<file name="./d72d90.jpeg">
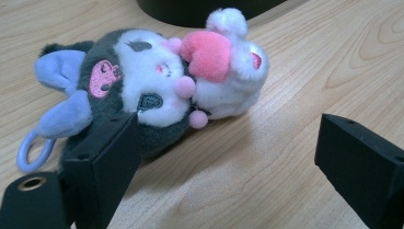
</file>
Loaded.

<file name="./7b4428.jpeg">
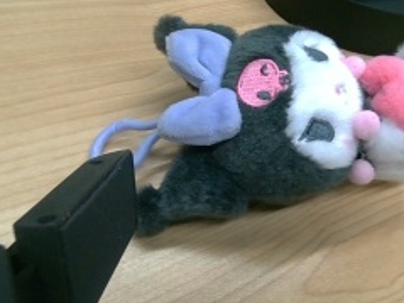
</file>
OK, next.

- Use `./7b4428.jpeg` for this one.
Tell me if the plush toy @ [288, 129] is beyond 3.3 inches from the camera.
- Yes
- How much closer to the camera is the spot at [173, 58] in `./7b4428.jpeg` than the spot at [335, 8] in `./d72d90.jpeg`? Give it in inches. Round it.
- 3 inches
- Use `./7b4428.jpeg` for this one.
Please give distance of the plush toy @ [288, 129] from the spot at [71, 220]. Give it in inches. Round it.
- 3 inches
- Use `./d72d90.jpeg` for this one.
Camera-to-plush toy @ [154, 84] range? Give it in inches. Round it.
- 4 inches
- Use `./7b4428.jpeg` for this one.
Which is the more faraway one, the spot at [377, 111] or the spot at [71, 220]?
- The spot at [377, 111]
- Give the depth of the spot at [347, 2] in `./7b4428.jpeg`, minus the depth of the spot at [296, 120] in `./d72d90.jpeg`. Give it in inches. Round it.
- 2 inches
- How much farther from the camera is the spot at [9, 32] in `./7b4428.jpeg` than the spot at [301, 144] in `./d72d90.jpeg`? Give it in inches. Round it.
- 3 inches
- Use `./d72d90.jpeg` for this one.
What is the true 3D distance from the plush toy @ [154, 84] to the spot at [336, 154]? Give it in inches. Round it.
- 3 inches
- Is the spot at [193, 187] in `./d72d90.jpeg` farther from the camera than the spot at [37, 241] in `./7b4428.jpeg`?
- Yes
